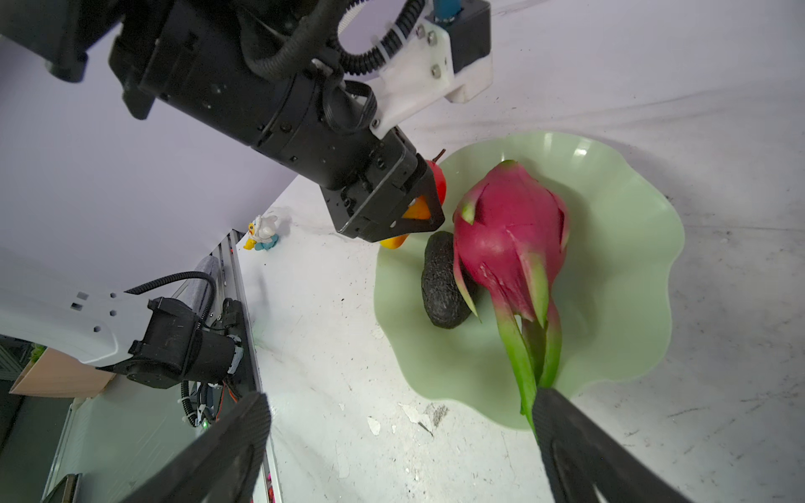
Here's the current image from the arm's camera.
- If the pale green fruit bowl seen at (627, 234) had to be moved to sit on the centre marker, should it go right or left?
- Left.
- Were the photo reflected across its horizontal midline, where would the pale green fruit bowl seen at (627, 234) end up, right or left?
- Right.
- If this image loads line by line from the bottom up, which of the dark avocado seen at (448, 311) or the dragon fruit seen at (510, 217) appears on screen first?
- The dark avocado.
